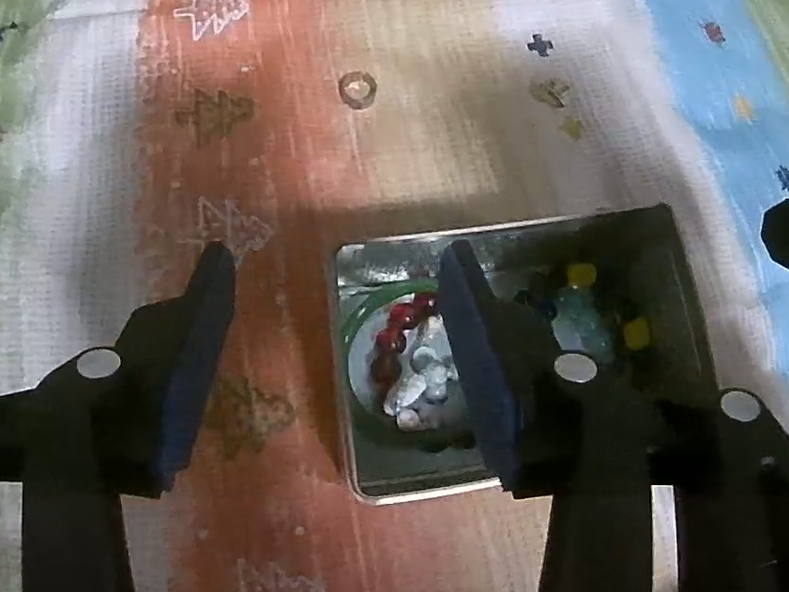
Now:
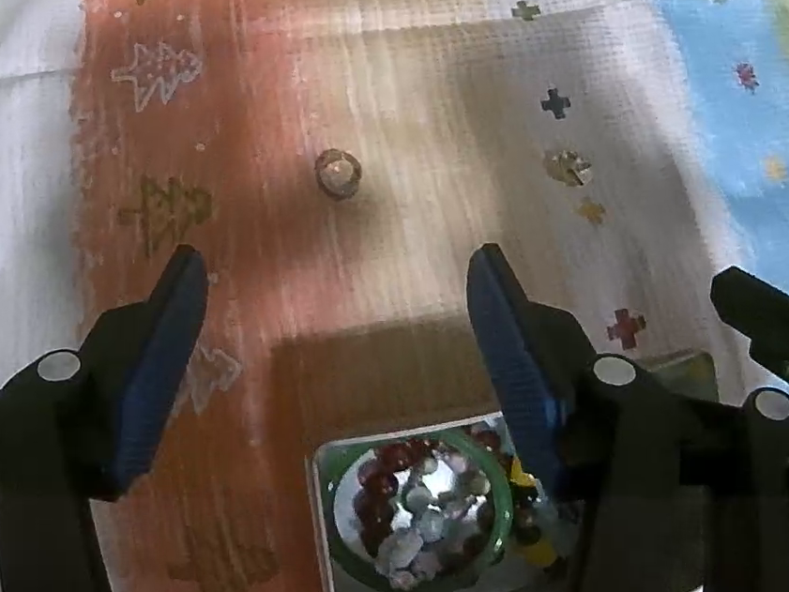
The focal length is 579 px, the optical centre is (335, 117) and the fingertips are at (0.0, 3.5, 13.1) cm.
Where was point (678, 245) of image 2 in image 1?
[651, 156]
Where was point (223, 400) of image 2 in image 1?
[256, 259]
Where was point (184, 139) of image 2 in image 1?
[231, 63]
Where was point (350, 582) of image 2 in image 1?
[361, 428]
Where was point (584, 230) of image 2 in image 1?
[566, 141]
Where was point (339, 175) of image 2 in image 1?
[358, 91]
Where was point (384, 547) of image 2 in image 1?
[392, 390]
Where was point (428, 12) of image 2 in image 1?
out of view
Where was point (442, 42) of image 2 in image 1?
out of view
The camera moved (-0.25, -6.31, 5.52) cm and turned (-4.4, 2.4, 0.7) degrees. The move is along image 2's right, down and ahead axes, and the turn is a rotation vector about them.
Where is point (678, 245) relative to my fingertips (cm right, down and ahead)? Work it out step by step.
Match in image 1: (651, 156)
Lens distortion: too large to triangulate
Depth by eye ≈ 24.1 cm
Right of the camera ≈ 16.7 cm
Down from the camera ≈ 6.2 cm
Offset = (right, down, depth) - fingertips = (16.7, 6.2, 24.1) - (0.0, 3.5, 13.1) = (16.7, 2.7, 11.0) cm
If I closed now, would that point be between the fingertips? no
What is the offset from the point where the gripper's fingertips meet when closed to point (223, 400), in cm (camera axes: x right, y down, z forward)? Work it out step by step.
Match in image 1: (256, 259)
Lens distortion: too large to triangulate
Depth by eye ≈ 20.0 cm
Right of the camera ≈ -4.3 cm
Down from the camera ≈ 10.8 cm
Offset = (right, down, depth) - fingertips = (-4.3, 10.8, 20.0) - (0.0, 3.5, 13.1) = (-4.3, 7.3, 6.9) cm
If I closed now, would that point be between the fingertips? no
